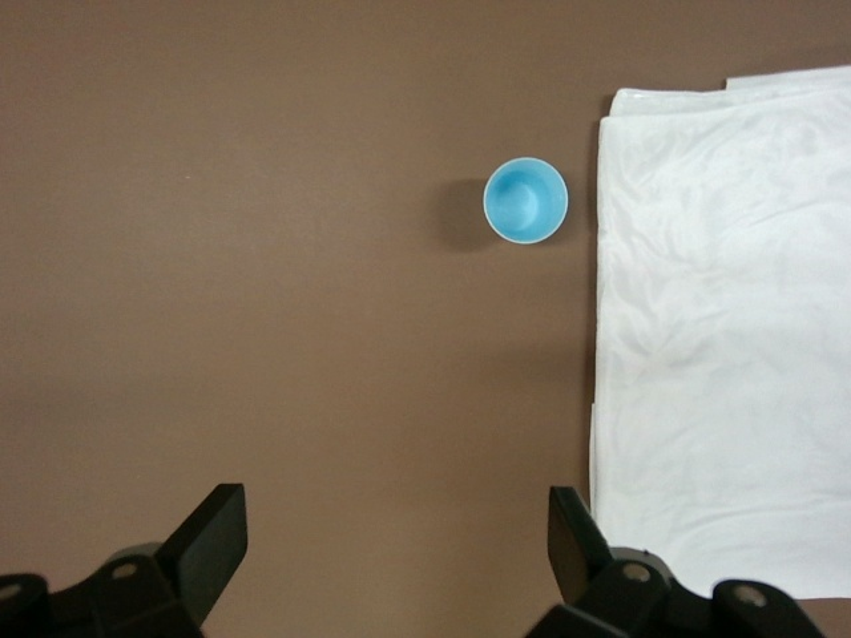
how much to nudge the hand left or right for the blue cup at (527, 198)
A rough figure will do. Say it as you would aloud.
=> right: one hundred twelve millimetres
How much does the wrist need to advance for the fingertips to be even with the blue cup at (527, 198)? A rough figure will do. Say it as you would aloud.
=> three hundred ninety-four millimetres
